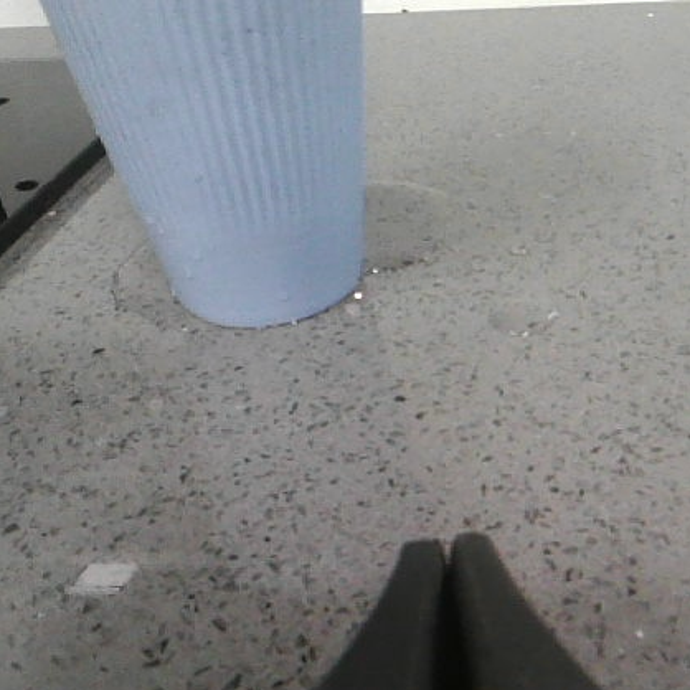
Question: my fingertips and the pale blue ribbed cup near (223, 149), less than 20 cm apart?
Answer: yep

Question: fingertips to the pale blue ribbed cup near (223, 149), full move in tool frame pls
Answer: 5.2 cm to the left; 5.5 cm up; 9.8 cm forward

